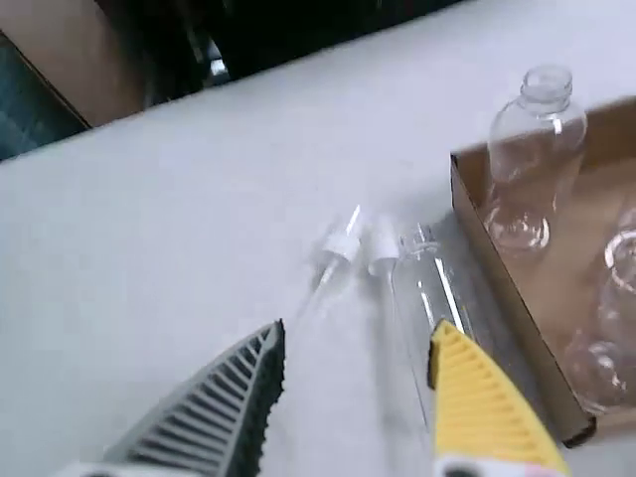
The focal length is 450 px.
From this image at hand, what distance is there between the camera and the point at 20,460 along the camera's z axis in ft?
0.962

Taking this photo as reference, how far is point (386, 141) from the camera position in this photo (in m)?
0.364

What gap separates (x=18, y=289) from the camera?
0.406 m

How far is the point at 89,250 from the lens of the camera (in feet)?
1.331

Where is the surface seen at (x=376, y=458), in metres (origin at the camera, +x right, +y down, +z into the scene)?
(0.028, 0.111, 0.228)

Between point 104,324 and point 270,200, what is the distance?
0.161 meters

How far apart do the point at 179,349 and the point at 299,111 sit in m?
0.238

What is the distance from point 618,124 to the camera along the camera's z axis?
282 mm

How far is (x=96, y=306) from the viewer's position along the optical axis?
0.362 meters

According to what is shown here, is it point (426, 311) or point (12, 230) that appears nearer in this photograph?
point (426, 311)

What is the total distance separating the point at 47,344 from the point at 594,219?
1.319 feet

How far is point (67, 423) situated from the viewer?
0.983 ft

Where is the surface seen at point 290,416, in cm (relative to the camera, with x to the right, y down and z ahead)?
(-1.7, 10.0, 25.2)

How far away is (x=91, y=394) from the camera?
0.317 metres

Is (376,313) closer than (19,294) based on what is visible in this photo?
Yes

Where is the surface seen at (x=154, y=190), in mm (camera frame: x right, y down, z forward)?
(-158, -47, 426)

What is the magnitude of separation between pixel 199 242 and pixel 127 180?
145 mm

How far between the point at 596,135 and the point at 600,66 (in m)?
0.120

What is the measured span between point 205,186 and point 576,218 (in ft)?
0.962

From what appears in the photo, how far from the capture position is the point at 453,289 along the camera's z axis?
0.874 ft

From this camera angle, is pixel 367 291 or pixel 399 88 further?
pixel 399 88
